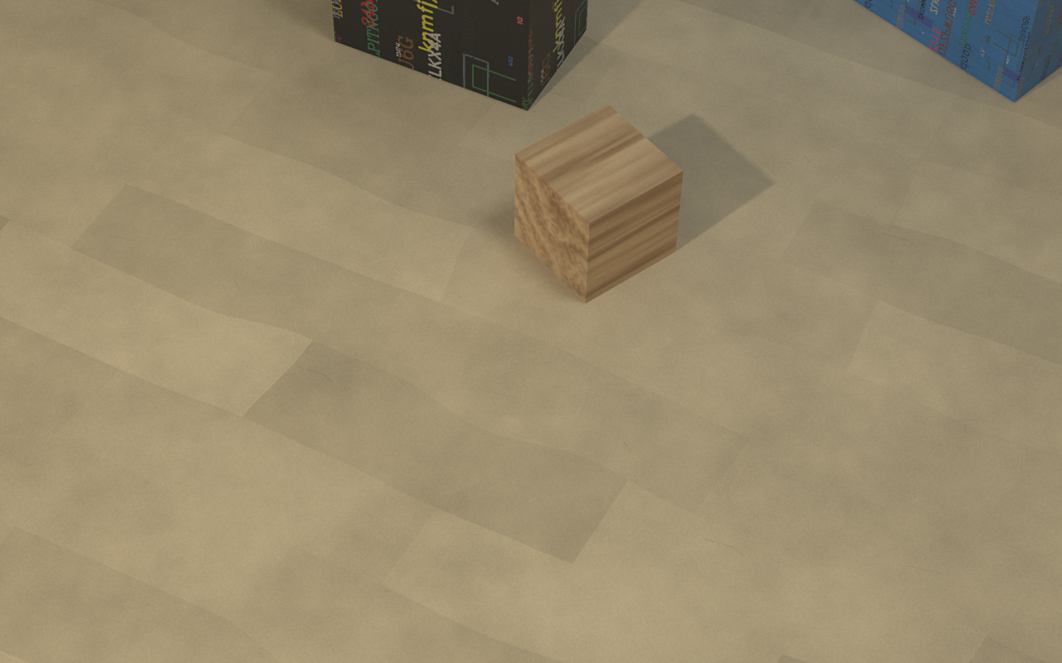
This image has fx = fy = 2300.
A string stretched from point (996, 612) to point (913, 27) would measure 326 millimeters.
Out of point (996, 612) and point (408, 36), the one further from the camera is point (408, 36).
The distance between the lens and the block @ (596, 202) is 952 millimeters.
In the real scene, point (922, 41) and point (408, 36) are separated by 244 millimeters, point to point.
